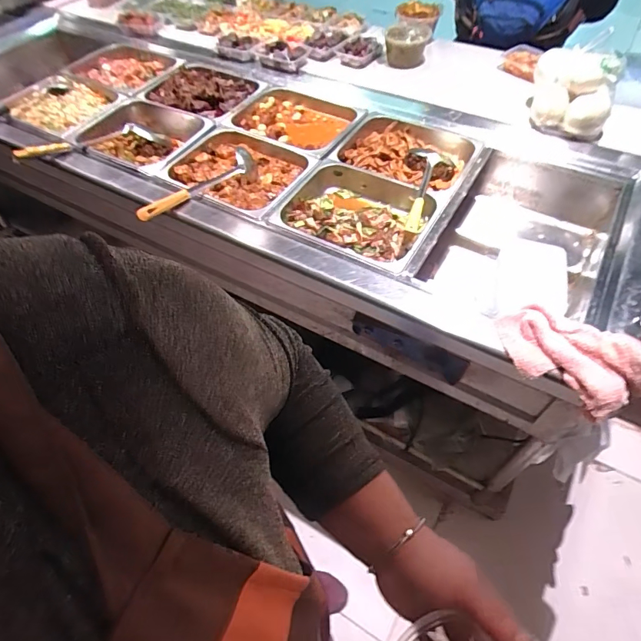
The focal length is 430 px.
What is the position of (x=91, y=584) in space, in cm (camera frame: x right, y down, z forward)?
(-8.5, 9.8, 15.9)

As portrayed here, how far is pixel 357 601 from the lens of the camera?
116.7cm

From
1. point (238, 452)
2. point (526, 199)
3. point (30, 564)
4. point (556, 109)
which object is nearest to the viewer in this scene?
point (30, 564)

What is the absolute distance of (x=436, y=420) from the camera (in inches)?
45.79

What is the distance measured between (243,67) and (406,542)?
1.281 m

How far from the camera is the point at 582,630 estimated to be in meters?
1.104

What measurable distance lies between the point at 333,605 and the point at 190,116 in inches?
53.45

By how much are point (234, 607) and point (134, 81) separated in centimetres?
144.3

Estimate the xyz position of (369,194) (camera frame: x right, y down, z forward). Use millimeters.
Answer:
(115, -295, 1010)

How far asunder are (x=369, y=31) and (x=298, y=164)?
1.887 ft

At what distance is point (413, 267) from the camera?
0.832 metres

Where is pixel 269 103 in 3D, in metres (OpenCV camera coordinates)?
(-0.137, -0.581, 1.150)

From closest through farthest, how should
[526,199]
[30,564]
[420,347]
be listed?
[30,564] < [420,347] < [526,199]

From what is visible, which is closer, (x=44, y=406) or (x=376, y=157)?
(x=44, y=406)

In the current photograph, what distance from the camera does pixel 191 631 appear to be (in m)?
0.180

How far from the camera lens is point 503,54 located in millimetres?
1242

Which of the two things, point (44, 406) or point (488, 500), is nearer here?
point (44, 406)

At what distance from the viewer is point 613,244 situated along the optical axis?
0.858m

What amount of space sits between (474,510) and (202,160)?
126.5cm

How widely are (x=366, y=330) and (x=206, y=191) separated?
18.99 inches

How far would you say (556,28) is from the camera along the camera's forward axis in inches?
52.57

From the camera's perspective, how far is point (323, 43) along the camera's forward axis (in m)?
1.264

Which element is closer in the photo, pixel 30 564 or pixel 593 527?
pixel 30 564
